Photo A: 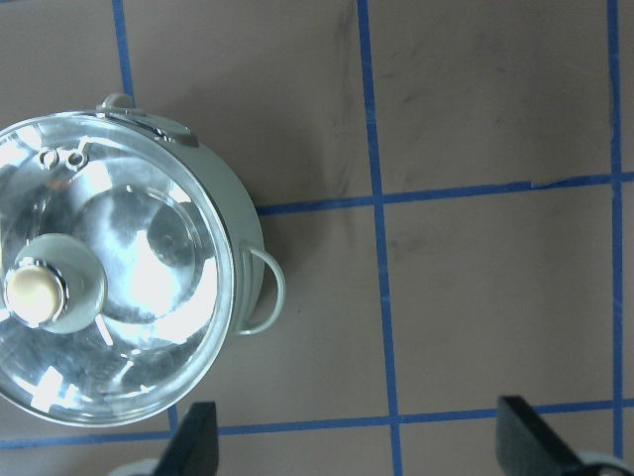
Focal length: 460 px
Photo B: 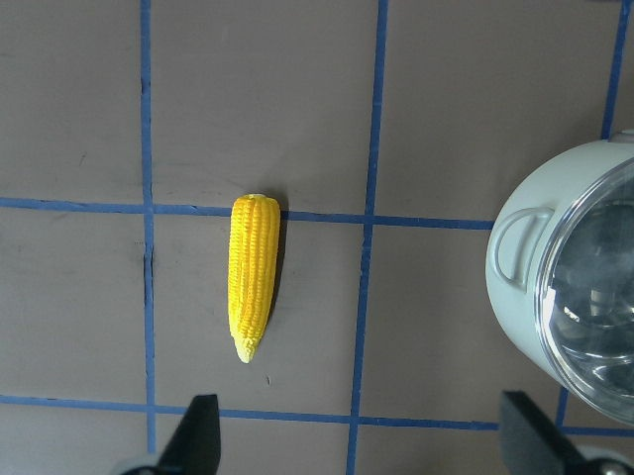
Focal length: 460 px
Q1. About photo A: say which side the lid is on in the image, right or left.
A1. left

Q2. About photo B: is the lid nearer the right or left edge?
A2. right

